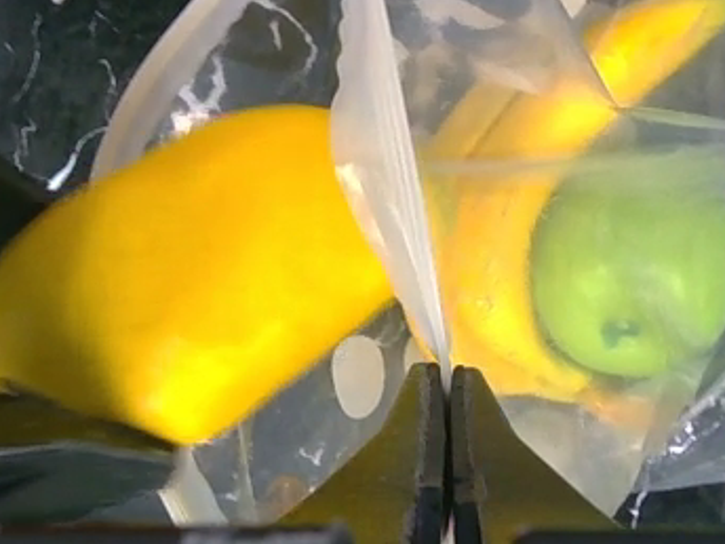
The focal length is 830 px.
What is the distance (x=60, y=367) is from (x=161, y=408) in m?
0.021

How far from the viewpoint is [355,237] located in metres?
0.168

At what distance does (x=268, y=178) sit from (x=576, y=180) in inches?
5.56

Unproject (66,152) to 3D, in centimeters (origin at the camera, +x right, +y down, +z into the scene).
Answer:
(-12.3, -5.0, 36.0)

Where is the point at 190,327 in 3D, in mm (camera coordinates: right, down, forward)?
(-33, 11, 166)

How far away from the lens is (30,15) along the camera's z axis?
0.354 metres

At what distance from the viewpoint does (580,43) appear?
29.3 cm

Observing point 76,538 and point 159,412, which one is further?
point 159,412

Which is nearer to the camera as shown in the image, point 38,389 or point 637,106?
point 38,389

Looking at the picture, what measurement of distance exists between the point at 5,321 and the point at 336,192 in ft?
0.244

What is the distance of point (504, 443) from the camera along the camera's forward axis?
104 millimetres

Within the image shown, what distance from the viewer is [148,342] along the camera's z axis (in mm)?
166

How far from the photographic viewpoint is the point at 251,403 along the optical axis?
17.9 centimetres

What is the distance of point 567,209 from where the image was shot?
27.2 centimetres

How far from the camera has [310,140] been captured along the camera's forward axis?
0.562 ft

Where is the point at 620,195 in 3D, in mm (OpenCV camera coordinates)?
(88, -26, 273)

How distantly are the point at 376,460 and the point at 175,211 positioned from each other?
0.284 feet

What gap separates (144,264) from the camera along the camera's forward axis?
0.168m

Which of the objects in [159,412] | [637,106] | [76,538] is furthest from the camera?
[637,106]

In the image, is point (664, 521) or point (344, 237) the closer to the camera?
point (344, 237)

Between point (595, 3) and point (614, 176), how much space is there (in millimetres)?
80

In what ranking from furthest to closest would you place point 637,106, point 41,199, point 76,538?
point 637,106
point 41,199
point 76,538

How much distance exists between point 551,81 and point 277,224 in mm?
155
